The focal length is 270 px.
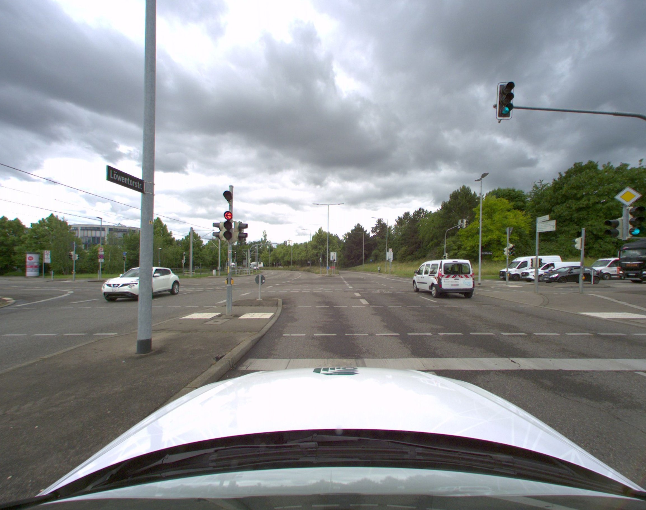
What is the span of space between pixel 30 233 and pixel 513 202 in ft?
319

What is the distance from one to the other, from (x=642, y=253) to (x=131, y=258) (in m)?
76.5

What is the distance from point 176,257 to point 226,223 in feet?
210

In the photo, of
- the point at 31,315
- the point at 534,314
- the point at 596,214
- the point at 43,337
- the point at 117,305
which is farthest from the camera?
the point at 596,214

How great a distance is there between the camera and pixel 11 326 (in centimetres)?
746

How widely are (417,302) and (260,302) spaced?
6.36 metres

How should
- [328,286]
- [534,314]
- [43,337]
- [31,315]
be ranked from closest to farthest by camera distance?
1. [43,337]
2. [534,314]
3. [31,315]
4. [328,286]

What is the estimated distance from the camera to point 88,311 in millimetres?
9795

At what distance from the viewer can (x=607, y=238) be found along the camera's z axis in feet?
129

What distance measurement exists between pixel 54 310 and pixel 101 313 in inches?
90.6

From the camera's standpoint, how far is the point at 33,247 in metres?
52.8

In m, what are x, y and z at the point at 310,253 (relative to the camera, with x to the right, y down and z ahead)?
(-2.86, -0.18, 65.92)

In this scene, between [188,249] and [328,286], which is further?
[188,249]

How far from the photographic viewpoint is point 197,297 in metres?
13.6

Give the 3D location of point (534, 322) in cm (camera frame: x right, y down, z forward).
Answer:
(554, 176, 686)

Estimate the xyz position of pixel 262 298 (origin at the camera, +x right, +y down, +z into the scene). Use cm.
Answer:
(-257, 184, 1157)

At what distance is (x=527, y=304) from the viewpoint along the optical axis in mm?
10150

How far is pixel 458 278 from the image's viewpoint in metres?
11.5

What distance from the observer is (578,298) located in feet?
37.2

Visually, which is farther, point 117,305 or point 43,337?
point 117,305

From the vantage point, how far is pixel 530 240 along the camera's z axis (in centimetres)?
4381

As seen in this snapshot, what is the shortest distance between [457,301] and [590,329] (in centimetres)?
510

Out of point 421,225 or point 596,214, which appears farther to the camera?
point 421,225
